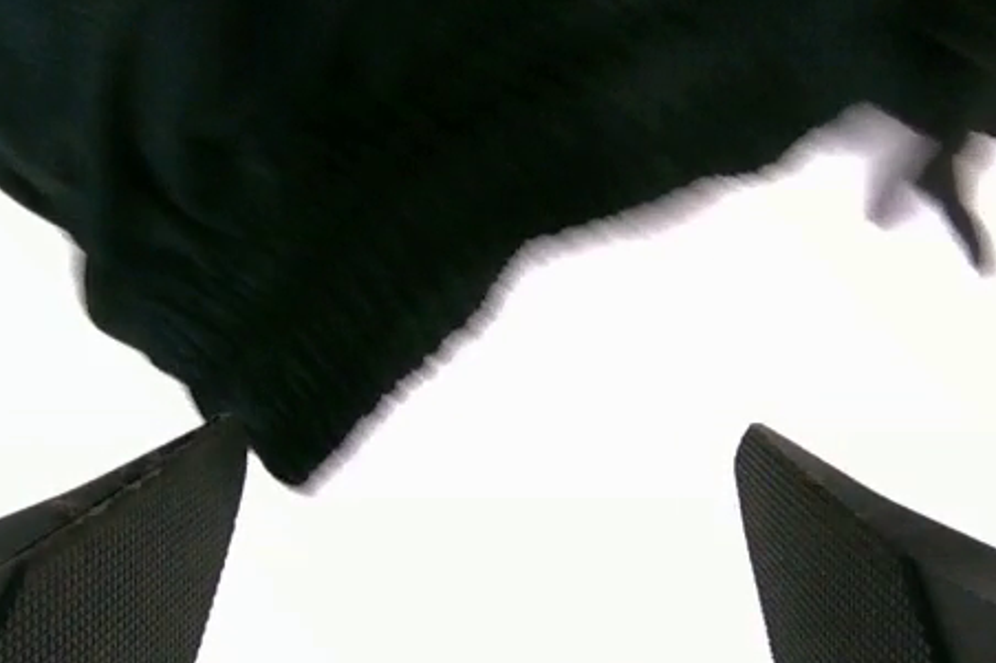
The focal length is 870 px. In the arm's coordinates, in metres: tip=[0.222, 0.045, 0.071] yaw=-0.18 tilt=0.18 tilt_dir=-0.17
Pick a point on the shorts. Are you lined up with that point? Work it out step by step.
Shorts: pixel (351, 67)
Going straight down, the gripper lands at: (455, 253)
Error right in the image ≈ -0.015 m
Error up in the image ≈ 0.034 m
Image right, in the arm's axes = (cos(yaw), sin(yaw)) = (cos(-0.18), sin(-0.18)) = (0.984, -0.179)
Image up, in the arm's axes = (-sin(yaw), cos(yaw)) = (0.179, 0.984)
Move = error right × image right + error up × image up = -0.015 × (0.984, -0.179) + 0.034 × (0.179, 0.984) = (-0.009, 0.036) m
New position = tip + move = (0.222, 0.045) + (-0.009, 0.036) = (0.213, 0.081) m
Distance to move = √((-0.009)² + 0.036²) = 0.037 m
Lined up (within 0.02 m)? 0.037 ≥ 0.02, so no
